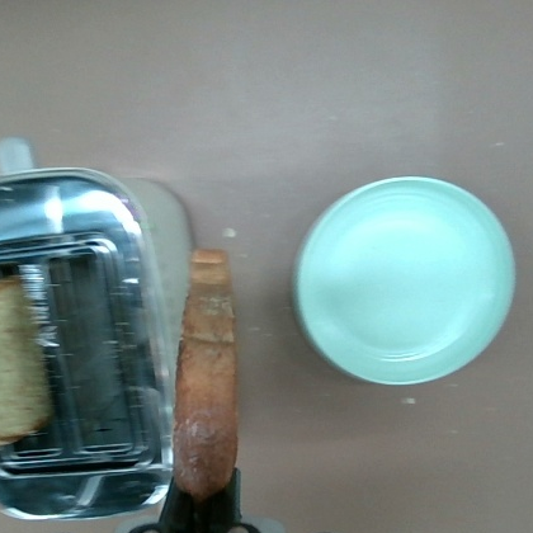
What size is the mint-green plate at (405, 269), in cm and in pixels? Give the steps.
Real span ≈ 20.5 cm
Edge pixels: (295, 281), (514, 281)
Span in the image = 514 - 295 = 219 px
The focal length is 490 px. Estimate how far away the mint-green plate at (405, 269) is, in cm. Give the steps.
Depth = focal length * real span / span in the image = 490 * 20.5 / 219 = 45.9 cm
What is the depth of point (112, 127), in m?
0.47
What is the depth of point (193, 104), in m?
0.47
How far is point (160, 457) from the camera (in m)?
0.35
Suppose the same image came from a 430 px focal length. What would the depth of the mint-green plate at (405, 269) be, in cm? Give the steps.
Depth = focal length * real span / span in the image = 430 * 20.5 / 219 = 40.3 cm
